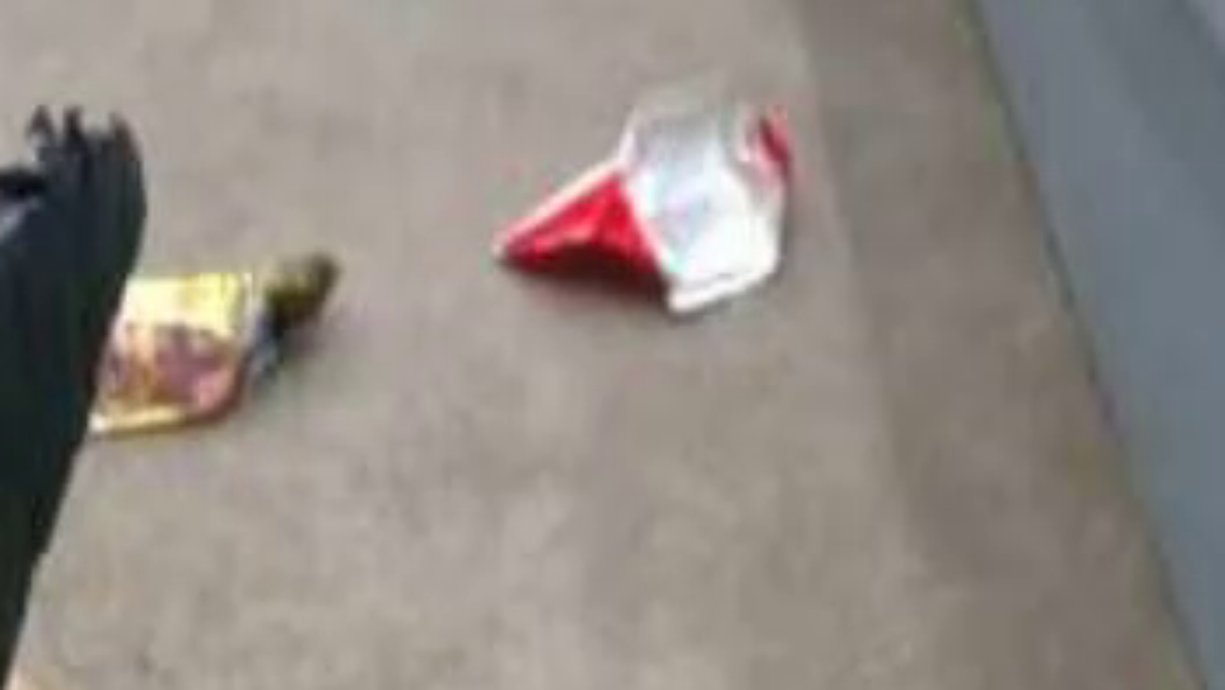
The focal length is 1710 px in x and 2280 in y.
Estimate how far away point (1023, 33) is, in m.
0.964
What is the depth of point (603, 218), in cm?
84.7
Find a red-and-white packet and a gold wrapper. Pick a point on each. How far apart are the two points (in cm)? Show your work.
Red-and-white packet: at (659, 204), depth ≈ 85.0 cm
Gold wrapper: at (197, 341), depth ≈ 76.9 cm
Gap in the image plane ≈ 21.1 cm
Depth gap = 85.0 - 76.9 = 8.1 cm
Distance = √(gap in the image plane² + depth gap²) = √(21.1² + 8.1²) = 22.6 cm
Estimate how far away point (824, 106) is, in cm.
100.9
